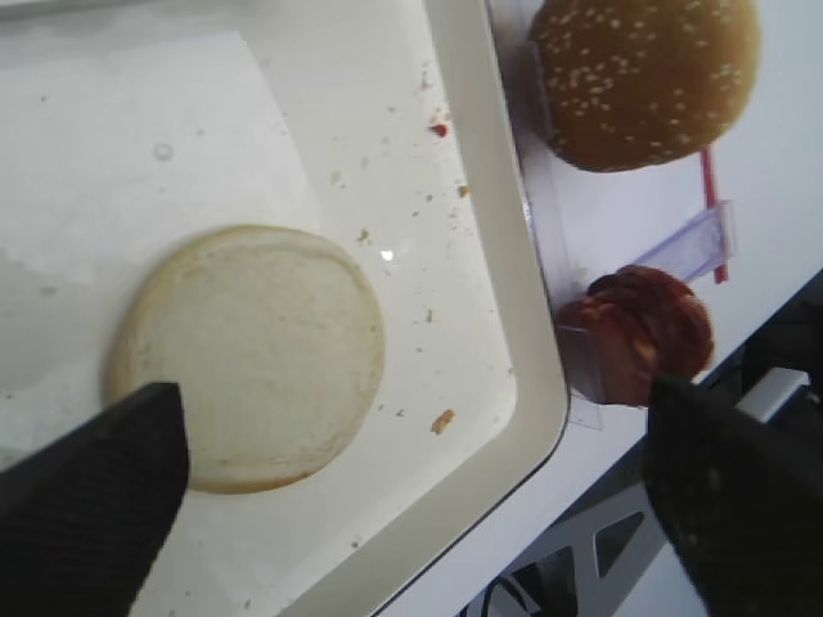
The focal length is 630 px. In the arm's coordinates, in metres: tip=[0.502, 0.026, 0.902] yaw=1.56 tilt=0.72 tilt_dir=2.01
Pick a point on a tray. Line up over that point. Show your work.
Tray: pixel (167, 122)
Spot straight below the gripper: (199, 341)
Gap right in the picture: about -0.009 m
Gap up in the picture: about 0.070 m
Picture right, in the arm's axes = (cos(yaw), sin(yaw)) = (cos(1.56), sin(1.56)) = (0.011, 1.000)
Picture up, in the arm's axes = (-sin(yaw), cos(yaw)) = (-1.000, 0.011)
Move = gap right * picture right + gap up * picture up = -0.009 * (0.011, 1.000) + 0.070 * (-1.000, 0.011) = (-0.070, -0.008) m
Target = tip + move = (0.502, 0.026) + (-0.070, -0.008) = (0.432, 0.018) m
Distance to move = sqrt((-0.070)^2 + (-0.008)^2) = 0.070 m
Lined up before the move (within 0.02 m)? 0.070 >= 0.02, so no
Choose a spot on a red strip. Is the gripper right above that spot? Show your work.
Red strip: pixel (722, 275)
Spot straight below the gripper: (199, 341)
Gap right in the picture: about 0.340 m
Gap up in the picture: about 0.005 m
Picture right, in the arm's axes = (cos(yaw), sin(yaw)) = (cos(1.56), sin(1.56)) = (0.011, 1.000)
Picture up, in the arm's axes = (-sin(yaw), cos(yaw)) = (-1.000, 0.011)
Move = gap right * picture right + gap up * picture up = 0.340 * (0.011, 1.000) + 0.005 * (-1.000, 0.011) = (-0.001, 0.340) m
Target = tip + move = (0.502, 0.026) + (-0.001, 0.340) = (0.501, 0.366) m
Distance to move = sqrt((-0.001)^2 + 0.340^2) = 0.340 m
Lined up (within 0.02 m)? 0.340 >= 0.02, so no
